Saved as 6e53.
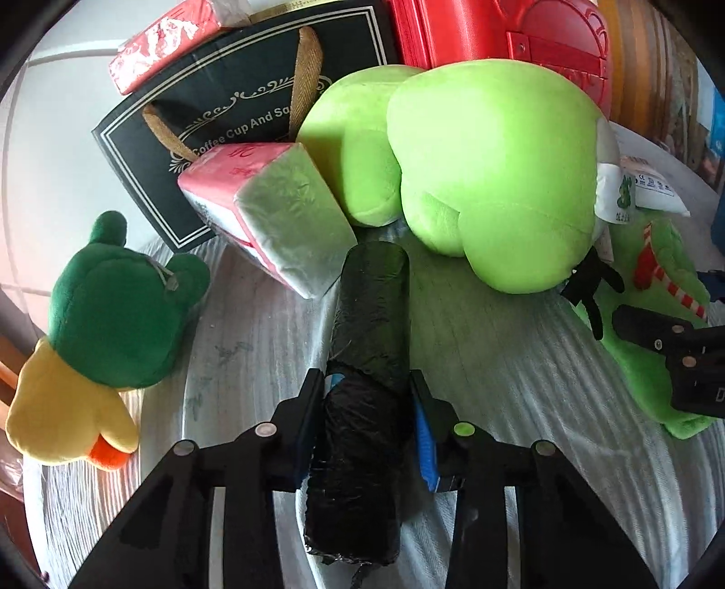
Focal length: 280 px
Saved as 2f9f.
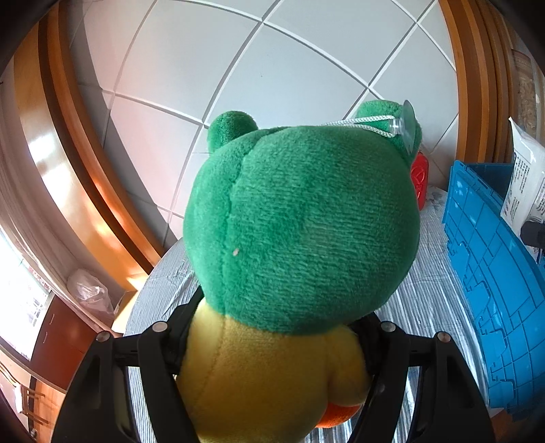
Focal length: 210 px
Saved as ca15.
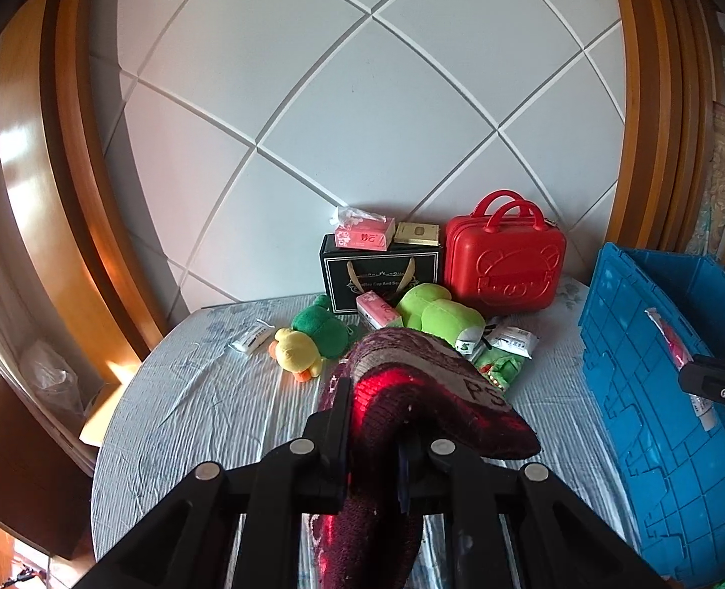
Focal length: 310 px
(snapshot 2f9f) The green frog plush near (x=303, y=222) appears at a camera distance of 6 cm.
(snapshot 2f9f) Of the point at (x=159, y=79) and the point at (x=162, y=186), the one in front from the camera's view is the point at (x=159, y=79).
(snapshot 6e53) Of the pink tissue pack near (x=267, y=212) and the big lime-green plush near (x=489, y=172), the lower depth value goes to the big lime-green plush.
